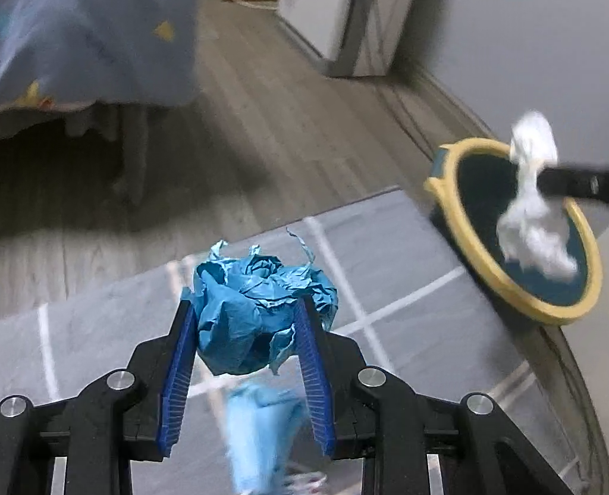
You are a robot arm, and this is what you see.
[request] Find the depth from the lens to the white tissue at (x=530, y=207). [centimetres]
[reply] 18.4 cm
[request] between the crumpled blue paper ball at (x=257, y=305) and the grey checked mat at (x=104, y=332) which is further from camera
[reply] the grey checked mat
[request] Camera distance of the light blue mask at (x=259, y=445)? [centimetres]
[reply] 19.5 cm
